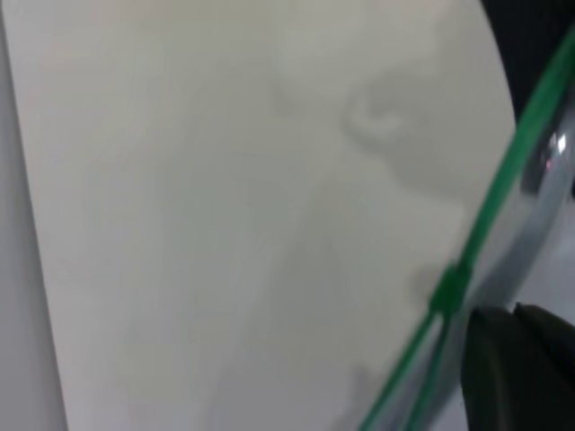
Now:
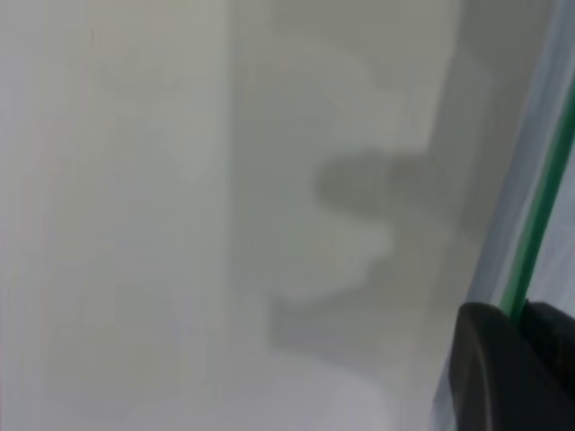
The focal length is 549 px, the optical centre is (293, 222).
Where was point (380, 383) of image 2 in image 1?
out of view
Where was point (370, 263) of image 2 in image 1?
out of view
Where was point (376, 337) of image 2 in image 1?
out of view
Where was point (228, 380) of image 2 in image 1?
out of view
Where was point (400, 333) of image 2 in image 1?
out of view
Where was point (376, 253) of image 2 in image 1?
out of view
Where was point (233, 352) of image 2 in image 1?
out of view
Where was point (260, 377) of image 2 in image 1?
out of view
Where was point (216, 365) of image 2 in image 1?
out of view
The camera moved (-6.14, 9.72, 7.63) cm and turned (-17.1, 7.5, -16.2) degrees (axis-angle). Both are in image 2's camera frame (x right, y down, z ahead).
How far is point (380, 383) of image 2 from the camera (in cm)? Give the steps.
Same point in image 1: out of view, so can't triangulate
Estimated depth ≈ 26.7 cm
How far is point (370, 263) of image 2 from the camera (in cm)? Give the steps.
Same point in image 1: out of view, so can't triangulate
Estimated depth ≈ 26.1 cm
